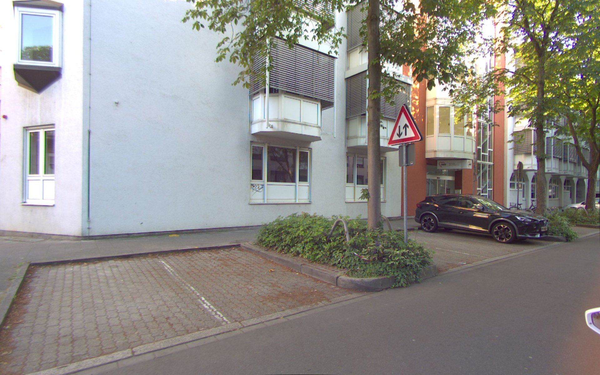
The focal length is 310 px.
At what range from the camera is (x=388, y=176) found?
50.6 ft

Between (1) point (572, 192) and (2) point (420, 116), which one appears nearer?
(2) point (420, 116)

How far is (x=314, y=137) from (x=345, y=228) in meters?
6.47

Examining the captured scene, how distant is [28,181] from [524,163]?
29622 mm

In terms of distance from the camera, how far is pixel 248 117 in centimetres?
1081

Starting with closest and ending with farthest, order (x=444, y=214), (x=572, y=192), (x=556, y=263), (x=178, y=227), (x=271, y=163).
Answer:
(x=556, y=263) → (x=178, y=227) → (x=444, y=214) → (x=271, y=163) → (x=572, y=192)

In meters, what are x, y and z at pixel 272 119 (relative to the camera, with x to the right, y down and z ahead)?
(-0.98, -2.25, 10.20)

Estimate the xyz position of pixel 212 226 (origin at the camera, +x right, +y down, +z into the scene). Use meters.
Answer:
(-2.95, 1.14, 10.05)

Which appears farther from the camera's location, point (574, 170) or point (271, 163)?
point (574, 170)

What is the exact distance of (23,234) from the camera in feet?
28.3

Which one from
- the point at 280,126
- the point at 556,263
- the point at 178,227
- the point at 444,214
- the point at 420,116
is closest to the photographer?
the point at 420,116

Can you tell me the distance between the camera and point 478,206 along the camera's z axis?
1081 centimetres

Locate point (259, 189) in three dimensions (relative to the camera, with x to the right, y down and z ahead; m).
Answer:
(-1.55, -0.02, 11.22)

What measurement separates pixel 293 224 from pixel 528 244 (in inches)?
304

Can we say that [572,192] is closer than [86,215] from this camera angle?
No

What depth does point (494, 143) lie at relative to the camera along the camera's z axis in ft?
77.2

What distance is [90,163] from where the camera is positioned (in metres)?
8.06

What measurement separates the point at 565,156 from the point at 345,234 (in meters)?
33.8

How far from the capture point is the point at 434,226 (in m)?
13.1

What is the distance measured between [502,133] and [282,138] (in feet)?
68.1

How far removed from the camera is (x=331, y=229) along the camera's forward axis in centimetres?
716

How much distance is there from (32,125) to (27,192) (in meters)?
1.85

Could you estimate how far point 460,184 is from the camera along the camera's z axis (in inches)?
802
